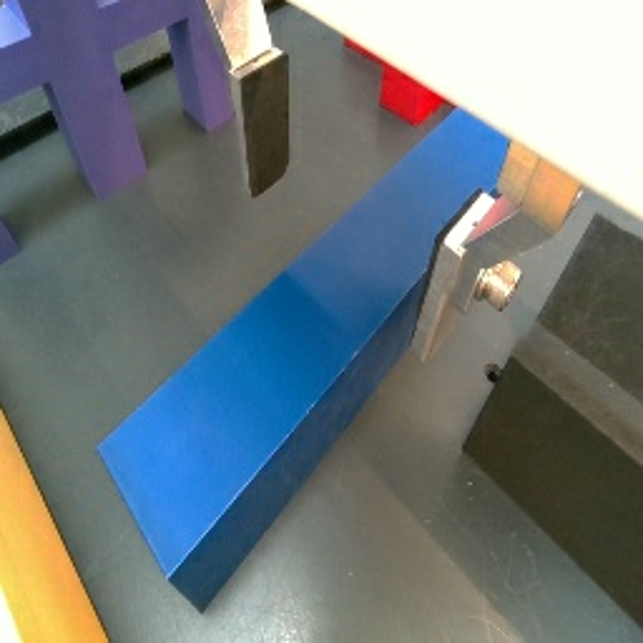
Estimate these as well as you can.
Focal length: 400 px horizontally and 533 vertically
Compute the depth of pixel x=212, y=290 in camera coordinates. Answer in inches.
7.4 in
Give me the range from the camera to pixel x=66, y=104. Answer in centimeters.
18.5 cm
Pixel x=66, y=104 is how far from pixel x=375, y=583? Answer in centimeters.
20.6 cm
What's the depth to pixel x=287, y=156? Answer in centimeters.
15.3 cm
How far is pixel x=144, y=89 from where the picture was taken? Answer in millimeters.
273 mm
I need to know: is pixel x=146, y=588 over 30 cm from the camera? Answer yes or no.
no
